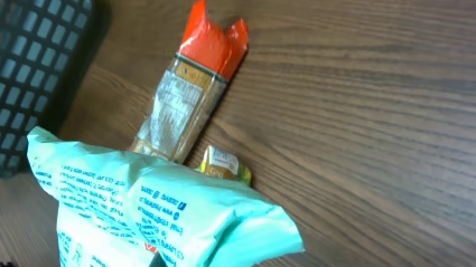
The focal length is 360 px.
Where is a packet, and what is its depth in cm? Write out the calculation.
Pixel: (201, 70)
Edge pixels: (164, 73), (219, 98)
Apparent span = sqrt((219 - 164)^2 + (98 - 73)^2) = 60 px
Physical span: about 6.5 cm
Distance = focal length * physical span / apparent span = 360 * 6.5 / 60 = 39.0 cm
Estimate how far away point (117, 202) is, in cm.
10.1
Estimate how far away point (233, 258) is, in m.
0.076
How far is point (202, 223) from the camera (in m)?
0.077
